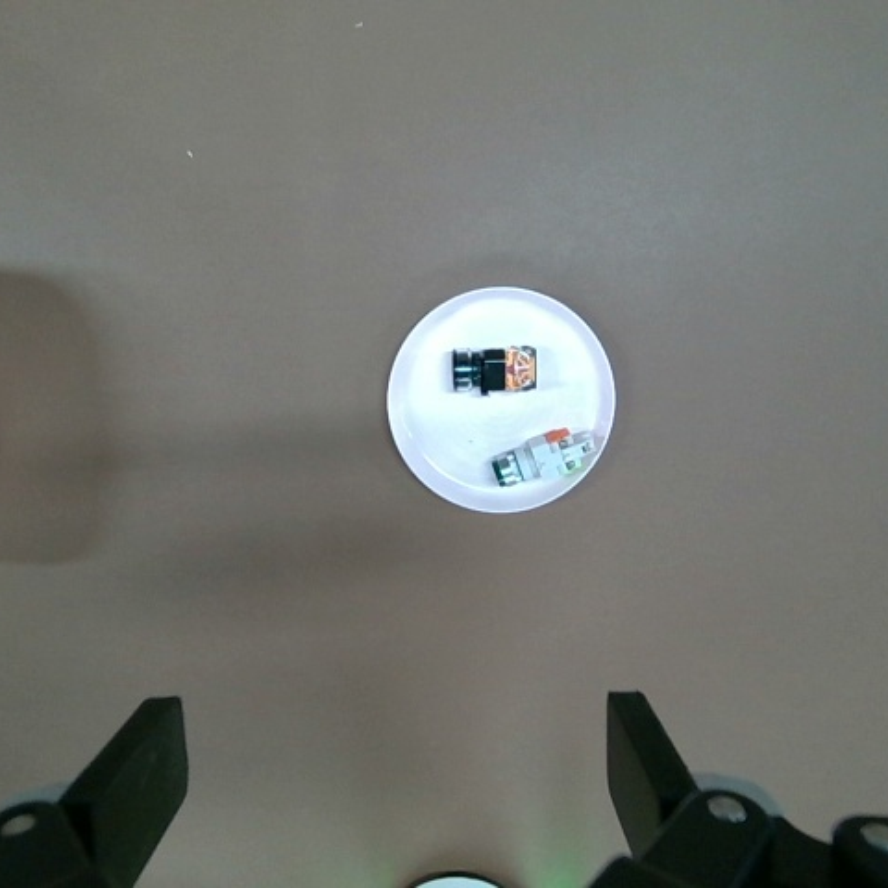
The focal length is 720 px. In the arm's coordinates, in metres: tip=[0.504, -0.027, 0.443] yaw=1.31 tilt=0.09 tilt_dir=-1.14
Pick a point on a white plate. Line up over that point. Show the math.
White plate: pixel (457, 444)
Spot straight below the gripper: (460, 427)
Offset right in the image ≈ -0.002 m
Offset up in the image ≈ -0.015 m
Image right, in the arm's axes = (cos(yaw), sin(yaw)) = (cos(1.31), sin(1.31)) = (0.258, 0.966)
Image up, in the arm's axes = (-sin(yaw), cos(yaw)) = (-0.966, 0.258)
Move = offset right × image right + offset up × image up = -0.002 × (0.258, 0.966) + (-0.015) × (-0.966, 0.258) = (0.014, -0.006) m
Goal = tip + move = (0.504, -0.027) + (0.014, -0.006) = (0.518, -0.033) m
Distance to move = √(0.014² + (-0.006)²) = 0.015 m
Lined up already (within 0.02 m)? 0.015 < 0.02, so yes
